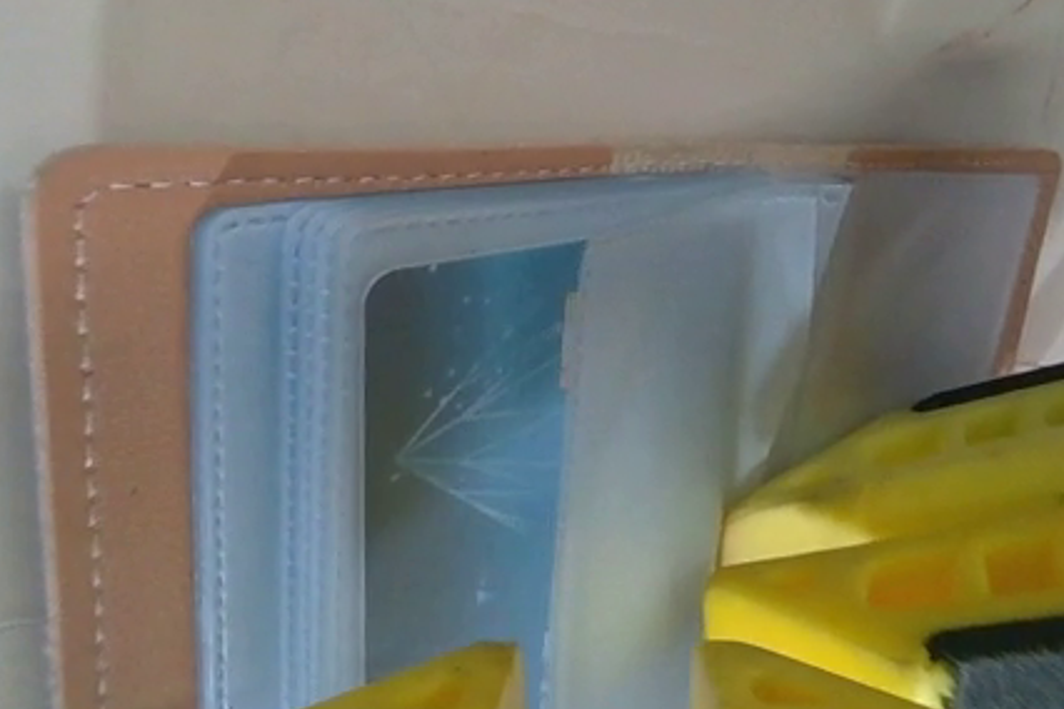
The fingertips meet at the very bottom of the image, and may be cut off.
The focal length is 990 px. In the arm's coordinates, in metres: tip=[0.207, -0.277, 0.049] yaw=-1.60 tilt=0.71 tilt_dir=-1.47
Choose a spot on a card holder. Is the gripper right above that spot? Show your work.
Card holder: pixel (128, 453)
Going straight down, the gripper lands at: (479, 588)
Error right in the image ≈ -0.032 m
Error up in the image ≈ 0.026 m
Image right, in the arm's axes = (cos(yaw), sin(yaw)) = (cos(-1.60), sin(-1.60)) = (-0.029, -1.000)
Image up, in the arm's axes = (-sin(yaw), cos(yaw)) = (1.000, -0.029)
Move = error right × image right + error up × image up = -0.032 × (-0.029, -1.000) + 0.026 × (1.000, -0.029) = (0.027, 0.031) m
New position = tip + move = (0.207, -0.277) + (0.027, 0.031) = (0.234, -0.246) m
Distance to move = √(0.027² + 0.031²) = 0.041 m
Lined up (within 0.02 m)? 0.041 ≥ 0.02, so no
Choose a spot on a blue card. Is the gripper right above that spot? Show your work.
Blue card: pixel (453, 453)
Going straight down, the gripper lands at: (479, 588)
Error right in the image ≈ -0.003 m
Error up in the image ≈ 0.018 m
Image right, in the arm's axes = (cos(yaw), sin(yaw)) = (cos(-1.60), sin(-1.60)) = (-0.029, -1.000)
Image up, in the arm's axes = (-sin(yaw), cos(yaw)) = (1.000, -0.029)
Move = error right × image right + error up × image up = -0.003 × (-0.029, -1.000) + 0.018 × (1.000, -0.029) = (0.018, 0.002) m
New position = tip + move = (0.207, -0.277) + (0.018, 0.002) = (0.225, -0.275) m
Distance to move = √(0.018² + 0.002²) = 0.018 m
Lined up (within 0.02 m)? 0.018 < 0.02, so yes
